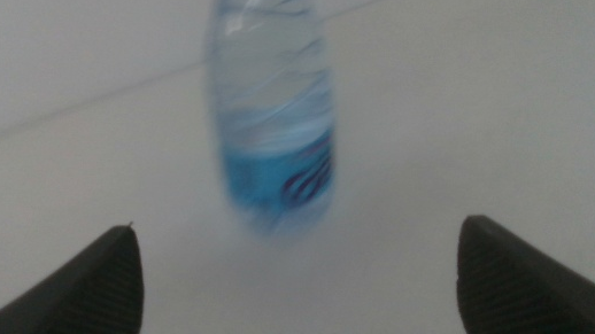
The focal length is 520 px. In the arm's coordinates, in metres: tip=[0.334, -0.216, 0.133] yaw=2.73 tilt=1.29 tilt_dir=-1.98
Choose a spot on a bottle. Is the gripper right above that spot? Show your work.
Bottle: pixel (271, 178)
Going straight down, the gripper lands: below the picture
Offset right in the picture ~ -0.011 m
Offset up in the picture ~ 0.128 m
Picture right, in the arm's axes = (cos(yaw), sin(yaw)) = (cos(2.73), sin(2.73)) = (-0.916, 0.400)
Picture up, in the arm's axes = (-sin(yaw), cos(yaw)) = (-0.400, -0.916)
Move = offset right * picture right + offset up * picture up = -0.011 * (-0.916, 0.400) + 0.128 * (-0.400, -0.916) = (-0.041, -0.122) m
New position = tip + move = (0.334, -0.216) + (-0.041, -0.122) = (0.293, -0.338) m
Length of the move = sqrt((-0.041)**2 + (-0.122)**2) = 0.129 m
Lined up (within 0.02 m)? 0.129 >= 0.02, so no
